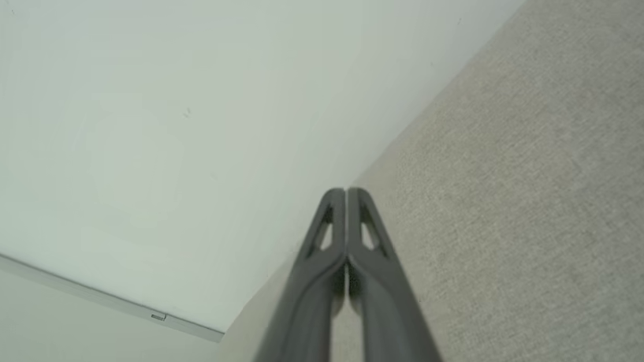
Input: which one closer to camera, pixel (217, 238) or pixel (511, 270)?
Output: That would be pixel (511, 270).
